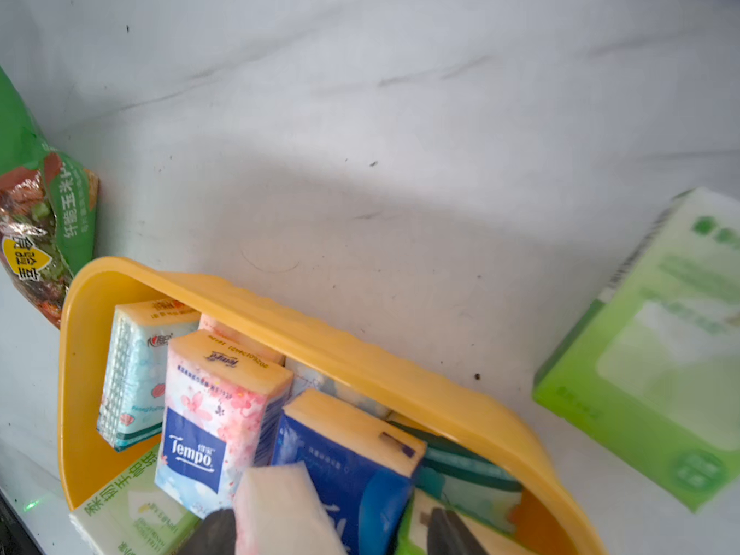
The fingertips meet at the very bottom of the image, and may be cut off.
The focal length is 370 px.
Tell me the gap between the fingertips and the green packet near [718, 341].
11.3 centimetres
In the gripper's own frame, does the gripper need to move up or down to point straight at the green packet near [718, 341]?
up
